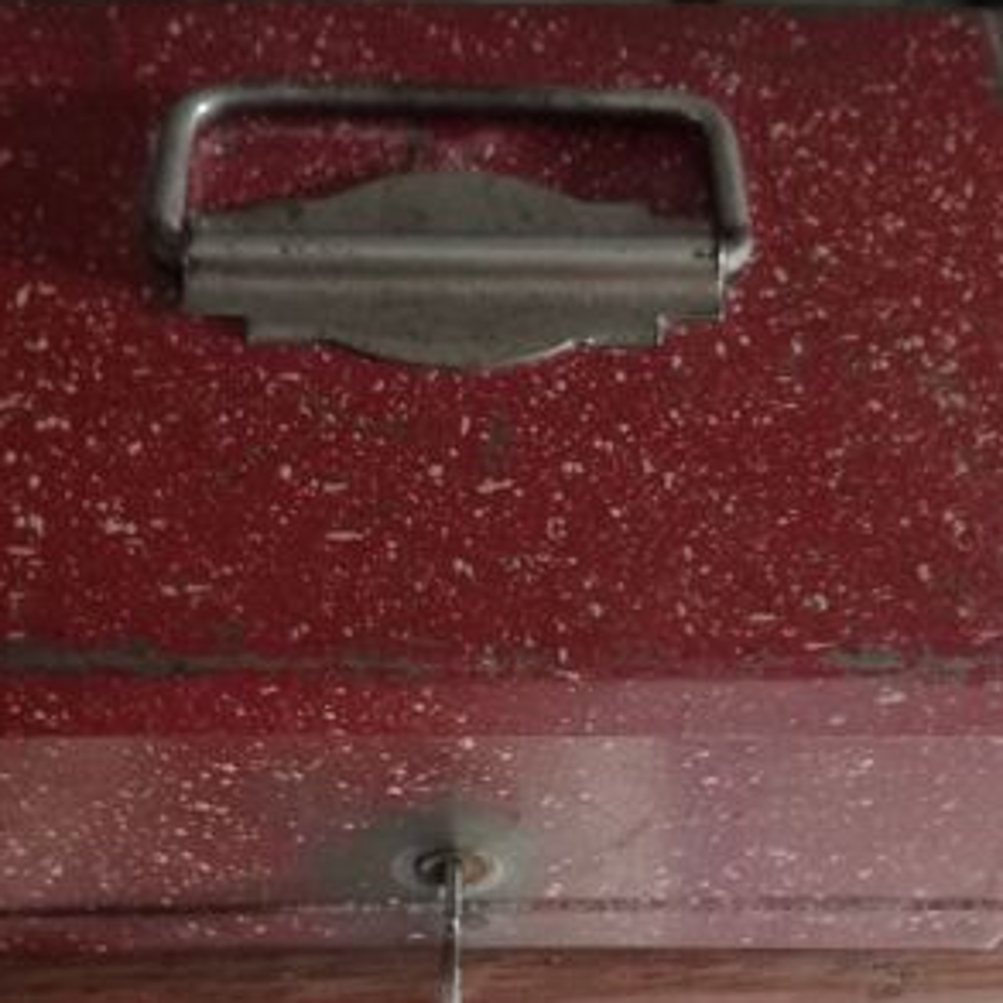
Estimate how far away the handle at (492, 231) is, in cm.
29.5
